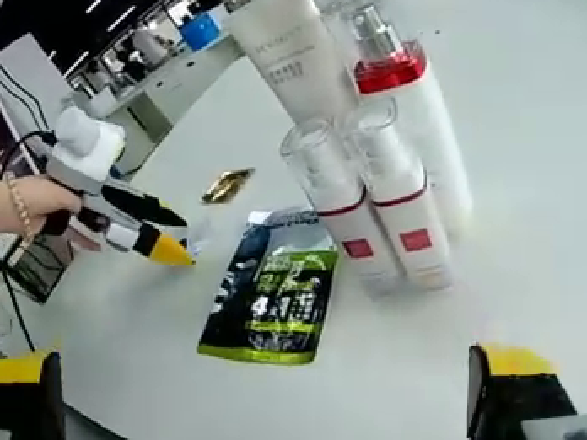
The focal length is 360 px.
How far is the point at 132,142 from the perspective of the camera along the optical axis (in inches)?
141.60

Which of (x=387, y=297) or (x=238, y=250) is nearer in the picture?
(x=387, y=297)

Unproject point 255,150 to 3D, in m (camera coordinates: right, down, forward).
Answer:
(-0.054, -0.098, 0.497)

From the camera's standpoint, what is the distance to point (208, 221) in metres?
0.423

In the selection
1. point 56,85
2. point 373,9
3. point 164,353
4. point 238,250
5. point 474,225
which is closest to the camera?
point 373,9

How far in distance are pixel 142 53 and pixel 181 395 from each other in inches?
190.56

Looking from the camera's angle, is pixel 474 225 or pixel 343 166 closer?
pixel 343 166

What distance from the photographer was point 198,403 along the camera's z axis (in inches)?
9.15

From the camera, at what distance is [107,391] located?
11.28 inches

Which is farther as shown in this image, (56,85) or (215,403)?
(56,85)

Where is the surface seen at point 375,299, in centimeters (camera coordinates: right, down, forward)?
(5.4, 5.3, 22.7)

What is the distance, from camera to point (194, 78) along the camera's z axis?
105.51 inches

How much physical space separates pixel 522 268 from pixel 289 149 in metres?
0.155

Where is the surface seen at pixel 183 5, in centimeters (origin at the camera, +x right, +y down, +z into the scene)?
(-165.1, -329.2, 455.1)

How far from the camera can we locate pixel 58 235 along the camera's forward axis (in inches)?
12.91

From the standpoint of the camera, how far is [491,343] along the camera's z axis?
0.163m

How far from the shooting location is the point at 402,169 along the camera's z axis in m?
0.154

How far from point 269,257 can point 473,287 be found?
172 mm

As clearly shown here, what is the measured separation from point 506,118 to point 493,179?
3.17 inches

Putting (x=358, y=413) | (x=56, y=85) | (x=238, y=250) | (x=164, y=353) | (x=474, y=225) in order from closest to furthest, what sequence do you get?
(x=358, y=413) → (x=474, y=225) → (x=164, y=353) → (x=238, y=250) → (x=56, y=85)

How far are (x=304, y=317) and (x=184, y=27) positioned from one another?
3.000m

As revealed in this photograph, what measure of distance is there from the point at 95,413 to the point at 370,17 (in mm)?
387

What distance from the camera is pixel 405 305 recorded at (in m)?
0.211
